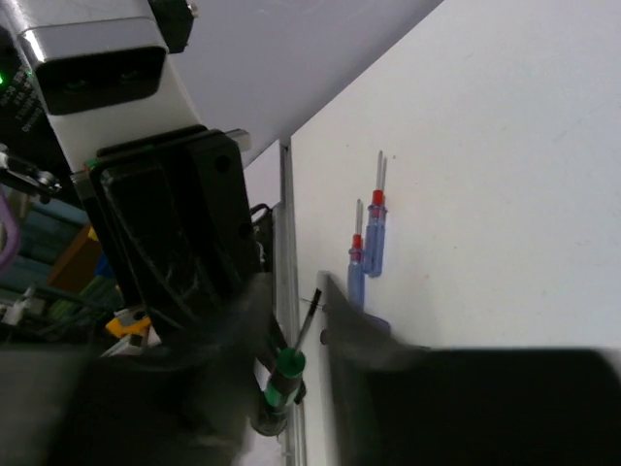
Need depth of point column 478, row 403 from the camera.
3.1 centimeters
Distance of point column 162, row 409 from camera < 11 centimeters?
yep
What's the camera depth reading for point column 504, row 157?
41.8 centimeters
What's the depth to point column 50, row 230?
399.4 centimeters
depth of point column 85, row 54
12.0 centimeters
